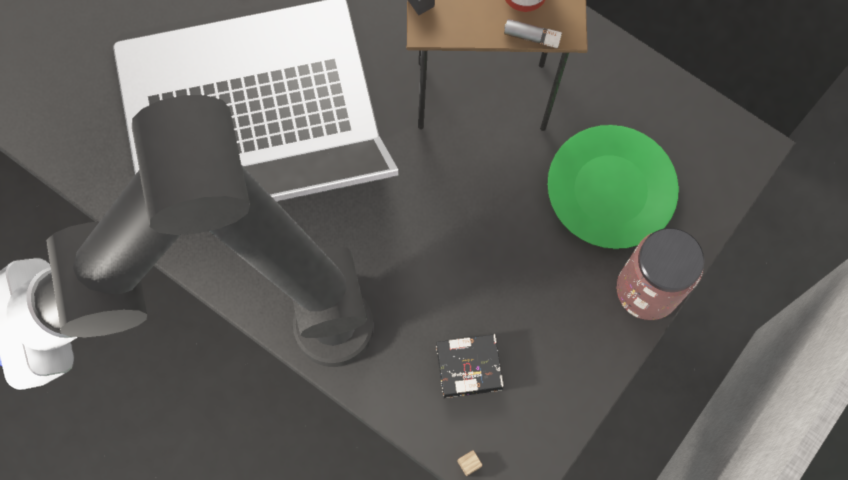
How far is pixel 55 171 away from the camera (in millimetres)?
1607

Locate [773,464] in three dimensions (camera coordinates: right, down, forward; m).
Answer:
(0.399, 0.257, 1.355)

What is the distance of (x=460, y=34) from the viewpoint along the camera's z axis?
1.39 metres

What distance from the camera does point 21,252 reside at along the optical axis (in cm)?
233.2

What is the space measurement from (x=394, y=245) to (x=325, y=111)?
0.694 feet

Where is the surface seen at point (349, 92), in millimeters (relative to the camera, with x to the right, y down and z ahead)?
(-103, -204, 1638)

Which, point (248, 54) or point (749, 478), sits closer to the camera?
point (749, 478)

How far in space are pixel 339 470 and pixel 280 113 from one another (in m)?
0.85

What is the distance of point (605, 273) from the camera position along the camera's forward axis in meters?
1.58

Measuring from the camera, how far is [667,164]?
1.61m

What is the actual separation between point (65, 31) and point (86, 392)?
835mm

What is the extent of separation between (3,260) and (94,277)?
1399mm

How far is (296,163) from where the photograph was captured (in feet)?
5.09

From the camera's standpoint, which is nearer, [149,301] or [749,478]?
[749,478]

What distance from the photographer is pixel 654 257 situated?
143.4 centimetres

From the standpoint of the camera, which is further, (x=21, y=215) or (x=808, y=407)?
(x=21, y=215)

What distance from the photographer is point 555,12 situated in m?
1.40

